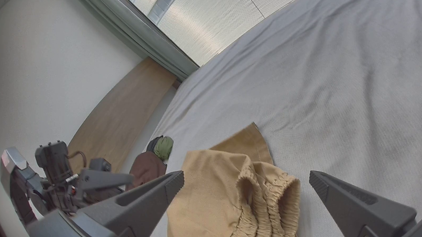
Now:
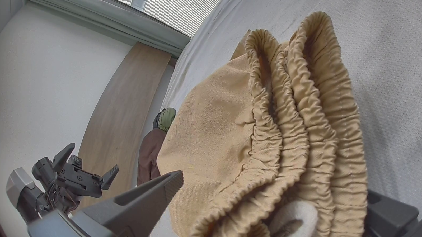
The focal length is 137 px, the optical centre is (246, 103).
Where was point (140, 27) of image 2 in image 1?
[154, 45]
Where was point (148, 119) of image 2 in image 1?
[142, 135]
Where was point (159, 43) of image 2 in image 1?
[168, 64]
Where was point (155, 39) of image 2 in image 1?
[165, 59]
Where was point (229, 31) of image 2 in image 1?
[236, 95]
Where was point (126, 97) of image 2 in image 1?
[125, 108]
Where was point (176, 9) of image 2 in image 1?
[191, 38]
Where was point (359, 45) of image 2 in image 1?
[316, 169]
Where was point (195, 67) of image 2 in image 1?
[200, 110]
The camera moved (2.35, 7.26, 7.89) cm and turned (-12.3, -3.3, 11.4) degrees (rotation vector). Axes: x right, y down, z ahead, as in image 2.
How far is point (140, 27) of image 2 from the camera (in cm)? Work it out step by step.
In image 1: (154, 45)
Lens distortion: too large to triangulate
Estimated depth ≈ 91.9 cm
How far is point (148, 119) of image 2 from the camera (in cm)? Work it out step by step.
In image 1: (142, 135)
Lens distortion: too large to triangulate
Estimated depth ≈ 89.1 cm
